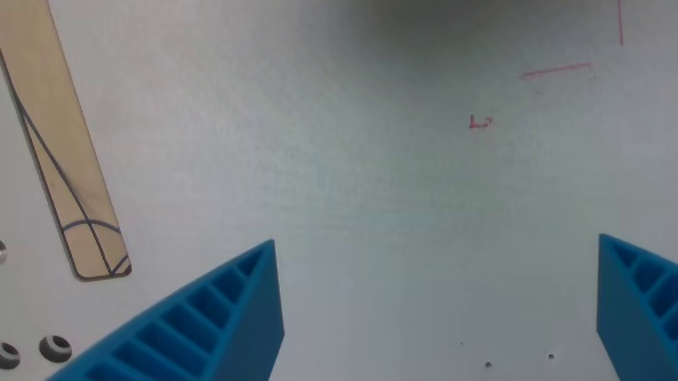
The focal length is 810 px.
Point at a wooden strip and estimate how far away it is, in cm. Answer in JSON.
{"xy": [61, 124], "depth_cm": 33.7}
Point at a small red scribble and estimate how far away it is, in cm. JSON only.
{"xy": [481, 120], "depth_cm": 34.0}
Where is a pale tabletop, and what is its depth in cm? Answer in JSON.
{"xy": [400, 204], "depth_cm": 35.5}
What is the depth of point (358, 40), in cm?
32.5
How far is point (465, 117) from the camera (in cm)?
34.0
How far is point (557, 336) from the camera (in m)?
0.384
